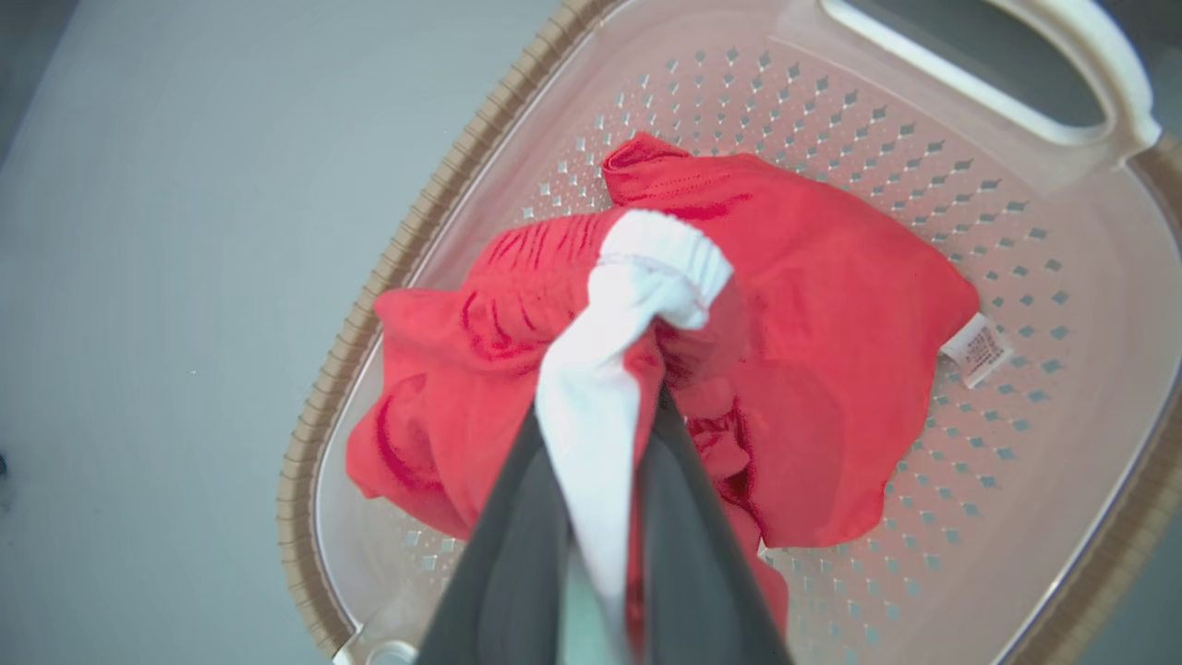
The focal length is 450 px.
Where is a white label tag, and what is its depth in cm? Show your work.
Pixel: (976, 348)
Edges: (956, 366), (996, 332)
Size in pixels = √((996 - 956)² + (366 - 332)²) = 52 px
Actual size ≈ 2.5 cm
Depth = focal length × actual size / size in pixels = 450 × 2.5 / 52 = 21.6 cm
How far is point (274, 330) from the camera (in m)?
0.367
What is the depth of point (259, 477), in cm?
36.8
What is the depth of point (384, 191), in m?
0.347
